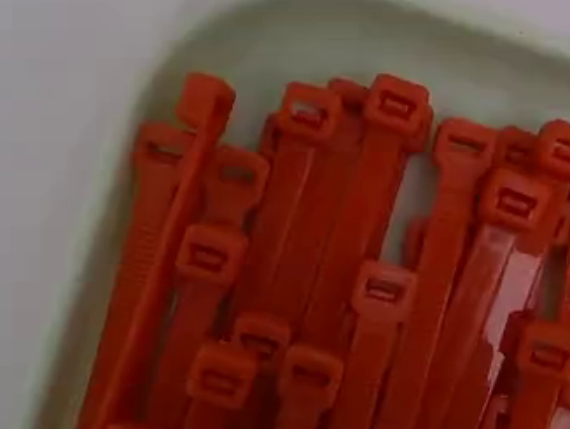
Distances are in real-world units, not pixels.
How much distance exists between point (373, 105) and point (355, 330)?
35mm

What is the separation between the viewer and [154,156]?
108 mm

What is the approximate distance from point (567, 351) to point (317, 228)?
1.69 inches

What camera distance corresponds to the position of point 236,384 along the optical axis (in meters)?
0.10

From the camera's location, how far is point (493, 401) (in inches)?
4.10

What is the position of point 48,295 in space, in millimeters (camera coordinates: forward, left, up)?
(113, 38, -13)

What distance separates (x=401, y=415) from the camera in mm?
103

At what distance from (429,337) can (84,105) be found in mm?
68

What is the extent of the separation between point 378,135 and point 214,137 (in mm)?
26

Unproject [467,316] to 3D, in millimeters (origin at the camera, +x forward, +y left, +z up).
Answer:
(105, -29, -16)

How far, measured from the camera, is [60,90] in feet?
0.39

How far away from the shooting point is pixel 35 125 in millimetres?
117

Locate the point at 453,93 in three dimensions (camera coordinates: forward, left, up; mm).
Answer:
(111, -28, 20)

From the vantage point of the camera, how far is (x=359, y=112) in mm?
109

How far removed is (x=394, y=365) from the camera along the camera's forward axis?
0.10m

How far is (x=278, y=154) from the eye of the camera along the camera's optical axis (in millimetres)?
109

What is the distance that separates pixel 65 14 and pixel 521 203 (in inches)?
3.21

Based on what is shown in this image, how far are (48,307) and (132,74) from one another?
4.0 cm
